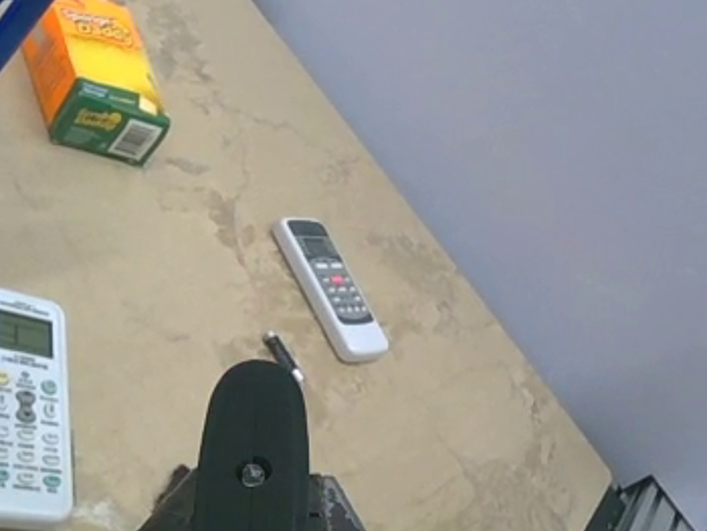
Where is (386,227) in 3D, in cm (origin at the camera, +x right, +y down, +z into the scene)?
(3.2, -3.6, 79.5)

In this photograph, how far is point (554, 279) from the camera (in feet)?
2.768

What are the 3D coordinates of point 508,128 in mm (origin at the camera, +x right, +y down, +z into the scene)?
(158, -139, 843)

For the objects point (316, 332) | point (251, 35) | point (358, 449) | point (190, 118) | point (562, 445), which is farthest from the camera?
point (251, 35)

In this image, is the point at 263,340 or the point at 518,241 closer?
the point at 263,340

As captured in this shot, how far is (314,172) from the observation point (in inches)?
29.97

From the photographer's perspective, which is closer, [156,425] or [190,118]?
[156,425]

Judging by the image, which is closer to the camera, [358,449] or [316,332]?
[358,449]

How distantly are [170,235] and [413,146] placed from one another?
1.321ft

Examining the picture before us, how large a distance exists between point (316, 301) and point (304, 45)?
17.11 inches

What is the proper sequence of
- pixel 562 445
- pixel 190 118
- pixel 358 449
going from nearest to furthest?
1. pixel 358 449
2. pixel 190 118
3. pixel 562 445

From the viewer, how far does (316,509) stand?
11.5 cm

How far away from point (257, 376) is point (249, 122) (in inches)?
25.66

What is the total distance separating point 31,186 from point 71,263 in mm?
61

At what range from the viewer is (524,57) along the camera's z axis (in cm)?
82.5

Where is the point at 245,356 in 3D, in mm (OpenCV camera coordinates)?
(-75, 63, 538)

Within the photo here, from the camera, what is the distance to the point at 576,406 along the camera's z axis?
852 mm

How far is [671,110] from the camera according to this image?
2.511 feet

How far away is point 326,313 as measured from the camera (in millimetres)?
613

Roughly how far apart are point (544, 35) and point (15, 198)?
1.790 feet

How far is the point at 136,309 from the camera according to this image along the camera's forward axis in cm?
49.7

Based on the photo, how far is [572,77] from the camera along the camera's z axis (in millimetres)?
805

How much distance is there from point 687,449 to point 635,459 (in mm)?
54
